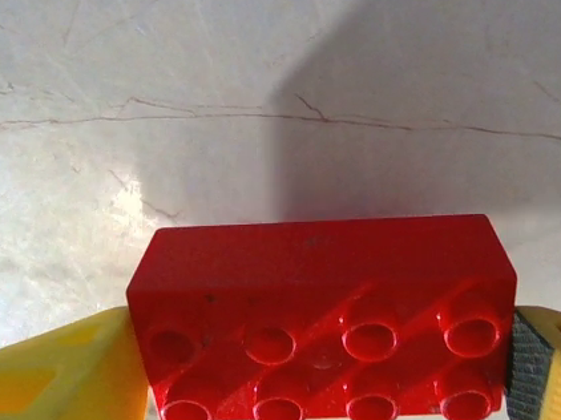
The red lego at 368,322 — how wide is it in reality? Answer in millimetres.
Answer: 34 mm
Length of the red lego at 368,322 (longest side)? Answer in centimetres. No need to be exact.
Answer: 6 cm
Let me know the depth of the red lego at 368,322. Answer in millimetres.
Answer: 83 mm
